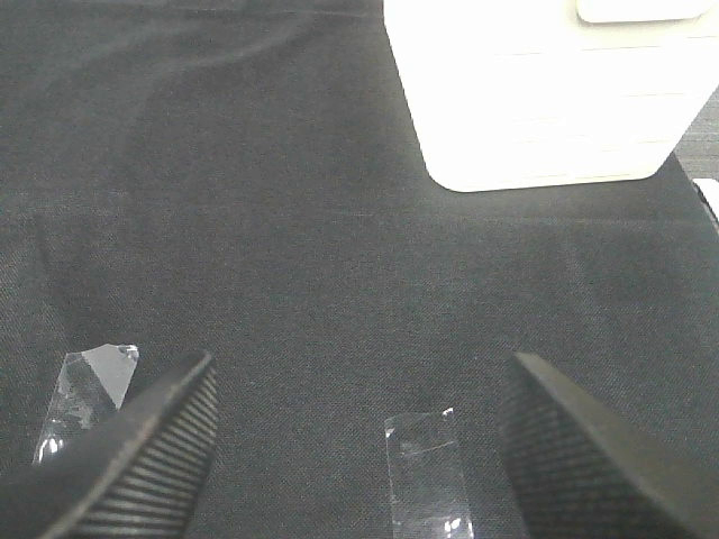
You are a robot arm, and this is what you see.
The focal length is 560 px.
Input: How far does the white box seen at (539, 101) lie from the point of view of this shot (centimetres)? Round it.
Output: 41 cm or so.
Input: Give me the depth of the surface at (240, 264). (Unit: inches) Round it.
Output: 18 in.
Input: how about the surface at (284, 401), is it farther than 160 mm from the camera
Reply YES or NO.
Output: YES
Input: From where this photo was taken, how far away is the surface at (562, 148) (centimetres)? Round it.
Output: The surface at (562, 148) sits about 47 cm away.
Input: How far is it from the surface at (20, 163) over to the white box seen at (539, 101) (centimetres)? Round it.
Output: They're about 44 cm apart.
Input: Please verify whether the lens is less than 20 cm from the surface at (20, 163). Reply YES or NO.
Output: NO
